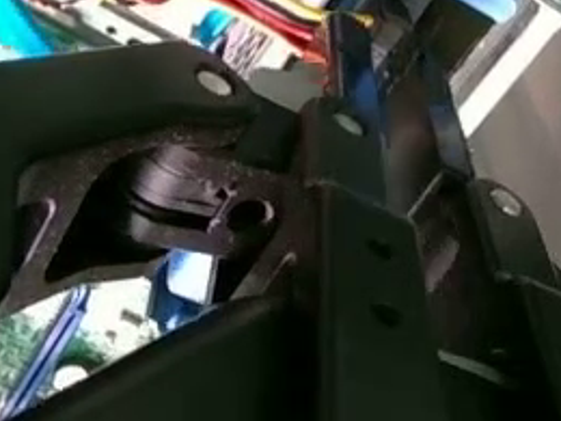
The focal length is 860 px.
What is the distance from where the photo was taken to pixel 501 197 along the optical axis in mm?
127

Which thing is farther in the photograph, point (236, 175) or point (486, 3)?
point (486, 3)

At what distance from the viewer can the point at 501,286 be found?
4.07 inches

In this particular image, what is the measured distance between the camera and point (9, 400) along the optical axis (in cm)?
42.4

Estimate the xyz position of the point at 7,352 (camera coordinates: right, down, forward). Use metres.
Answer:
(-0.127, 0.066, 0.409)

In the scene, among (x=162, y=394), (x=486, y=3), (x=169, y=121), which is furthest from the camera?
(x=486, y=3)

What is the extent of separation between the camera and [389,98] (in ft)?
0.487

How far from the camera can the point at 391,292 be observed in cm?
8.8

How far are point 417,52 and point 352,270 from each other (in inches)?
3.06

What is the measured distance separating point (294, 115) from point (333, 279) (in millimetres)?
41

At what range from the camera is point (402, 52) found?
153mm

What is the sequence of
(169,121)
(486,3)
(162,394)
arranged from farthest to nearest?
(486,3)
(169,121)
(162,394)

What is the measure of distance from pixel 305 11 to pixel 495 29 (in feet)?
0.123

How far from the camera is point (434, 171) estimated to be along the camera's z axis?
0.129 metres

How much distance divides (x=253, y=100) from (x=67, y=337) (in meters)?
0.308

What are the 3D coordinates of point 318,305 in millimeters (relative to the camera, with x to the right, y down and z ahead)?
(4, 9, 84)

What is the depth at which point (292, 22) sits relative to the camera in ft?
0.512

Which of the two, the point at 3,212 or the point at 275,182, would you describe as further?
the point at 275,182

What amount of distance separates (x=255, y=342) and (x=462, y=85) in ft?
0.328

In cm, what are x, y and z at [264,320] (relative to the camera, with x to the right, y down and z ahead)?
(-0.2, 1.1, 8.8)

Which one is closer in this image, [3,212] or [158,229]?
[3,212]

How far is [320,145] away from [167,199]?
0.069 ft

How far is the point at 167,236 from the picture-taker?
0.109 meters
